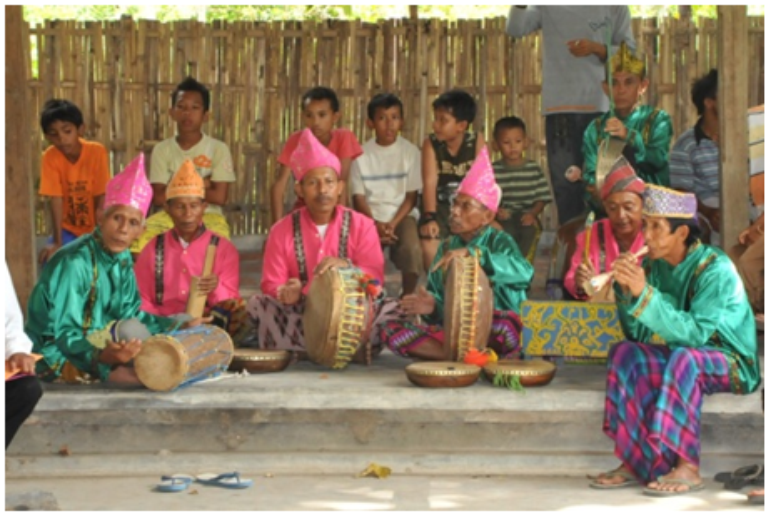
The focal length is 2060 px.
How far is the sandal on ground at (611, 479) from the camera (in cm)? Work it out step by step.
Opposite edges: (589, 484), (635, 477)
True size ≈ 19.9 cm
Size in the image = √((635 − 589)² + (484 − 477)²) = 47 px
Depth = focal length × true size / size in the image = 2060 × 19.9 / 47 = 872.2 cm
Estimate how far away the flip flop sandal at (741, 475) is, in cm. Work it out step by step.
Opposite edges: (714, 480), (764, 472)
True size ≈ 21.4 cm
Size in the image = √((764 − 714)² + (480 − 472)²) = 51 px
Depth = focal length × true size / size in the image = 2060 × 21.4 / 51 = 864.4 cm
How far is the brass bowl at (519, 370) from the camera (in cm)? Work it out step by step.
Opposite edges: (482, 373), (555, 372)
True size ≈ 33.3 cm
Size in the image = √((555 − 482)² + (373 − 372)²) = 73 px
Depth = focal length × true size / size in the image = 2060 × 33.3 / 73 = 939.7 cm
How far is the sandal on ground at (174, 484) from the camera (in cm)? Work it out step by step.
Opposite edges: (157, 483), (193, 483)
True size ≈ 15.1 cm
Size in the image = 193 − 157 = 36 px
Depth = focal length × true size / size in the image = 2060 × 15.1 / 36 = 864.1 cm
